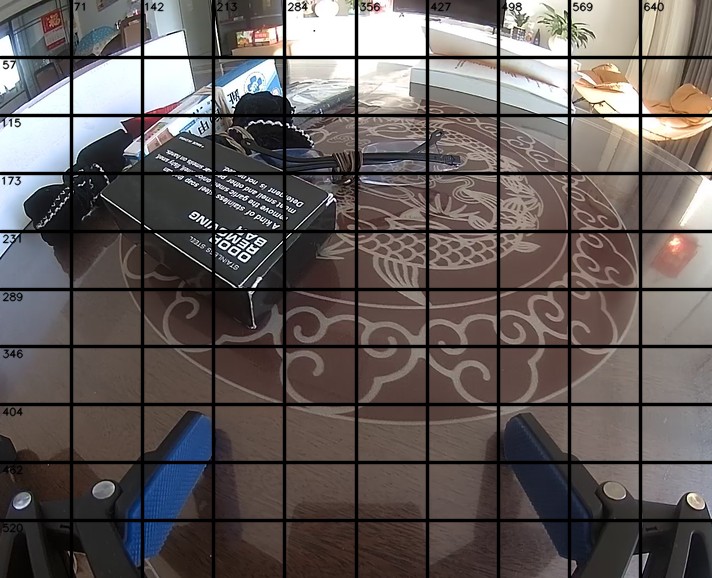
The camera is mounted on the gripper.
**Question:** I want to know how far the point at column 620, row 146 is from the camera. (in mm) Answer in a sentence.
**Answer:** The point at column 620, row 146 is at a depth of 321mm.

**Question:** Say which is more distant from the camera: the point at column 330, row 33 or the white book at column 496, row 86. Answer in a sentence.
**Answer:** Of the pair the point at column 330, row 33 and the white book at column 496, row 86, the one farther out is the point at column 330, row 33.

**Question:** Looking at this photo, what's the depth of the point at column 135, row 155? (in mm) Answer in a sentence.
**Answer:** The range from the camera to the point at column 135, row 155 is 181mm.

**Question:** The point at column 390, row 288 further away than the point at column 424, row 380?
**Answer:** yes

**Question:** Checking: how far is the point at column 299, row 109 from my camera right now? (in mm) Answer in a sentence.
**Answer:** The image puts the point at column 299, row 109 at a depth of 278mm.

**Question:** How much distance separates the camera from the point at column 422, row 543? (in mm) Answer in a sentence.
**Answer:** The point at column 422, row 543 lies at roughly 87mm from the camera.

